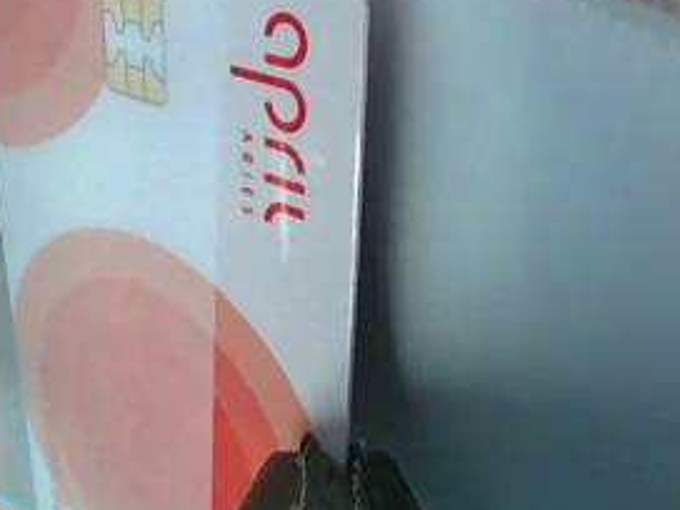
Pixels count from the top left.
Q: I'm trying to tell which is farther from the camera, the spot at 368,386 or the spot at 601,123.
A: the spot at 368,386
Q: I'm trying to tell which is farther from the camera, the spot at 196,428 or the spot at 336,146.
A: the spot at 196,428
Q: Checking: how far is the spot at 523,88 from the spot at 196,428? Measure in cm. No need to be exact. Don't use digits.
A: five centimetres
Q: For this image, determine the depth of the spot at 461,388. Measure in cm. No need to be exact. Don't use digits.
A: nine centimetres
